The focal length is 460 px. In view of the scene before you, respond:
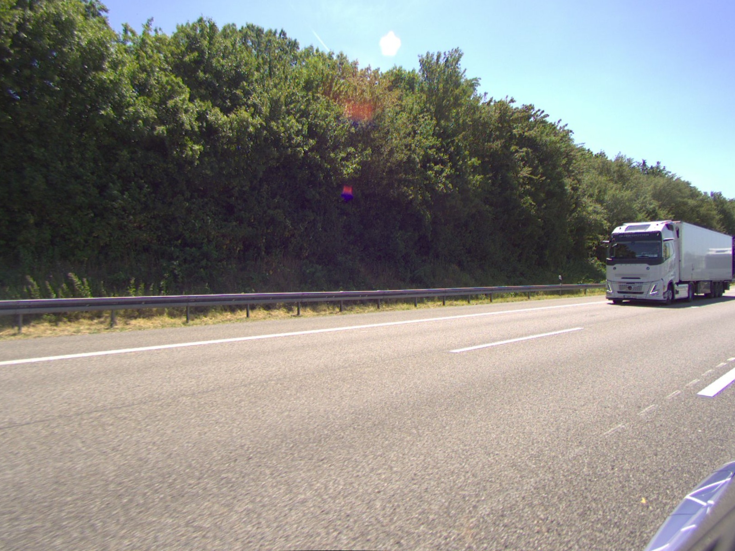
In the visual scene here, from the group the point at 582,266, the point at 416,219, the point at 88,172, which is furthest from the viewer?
the point at 582,266

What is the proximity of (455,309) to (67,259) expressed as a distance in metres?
13.6

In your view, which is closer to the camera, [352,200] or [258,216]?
[258,216]

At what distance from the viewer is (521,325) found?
40.6 feet

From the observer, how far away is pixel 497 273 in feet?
103

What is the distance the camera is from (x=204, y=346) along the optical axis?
8563 mm

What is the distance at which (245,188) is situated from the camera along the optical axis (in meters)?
18.5

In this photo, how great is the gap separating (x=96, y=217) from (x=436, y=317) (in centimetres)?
1158

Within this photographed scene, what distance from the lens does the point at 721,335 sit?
11107mm

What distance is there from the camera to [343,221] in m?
21.9

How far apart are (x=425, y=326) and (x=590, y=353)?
14.4 ft

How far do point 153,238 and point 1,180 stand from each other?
4698 millimetres

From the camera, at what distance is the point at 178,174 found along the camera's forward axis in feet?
54.2

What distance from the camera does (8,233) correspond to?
13.4 m

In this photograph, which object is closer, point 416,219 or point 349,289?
point 349,289

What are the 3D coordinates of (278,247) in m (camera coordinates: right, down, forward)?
(-3.84, -1.18, 19.46)

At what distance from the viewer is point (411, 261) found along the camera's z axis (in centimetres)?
2582

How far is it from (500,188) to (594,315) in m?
18.8

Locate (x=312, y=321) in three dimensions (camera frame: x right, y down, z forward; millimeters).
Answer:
(-1578, 1259, 12885)

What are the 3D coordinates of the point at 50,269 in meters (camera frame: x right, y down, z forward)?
(-9.98, -0.19, 13.67)

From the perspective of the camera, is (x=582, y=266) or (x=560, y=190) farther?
(x=582, y=266)

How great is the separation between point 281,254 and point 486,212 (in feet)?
55.0

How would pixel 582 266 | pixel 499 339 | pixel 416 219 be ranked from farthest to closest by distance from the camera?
pixel 582 266 → pixel 416 219 → pixel 499 339
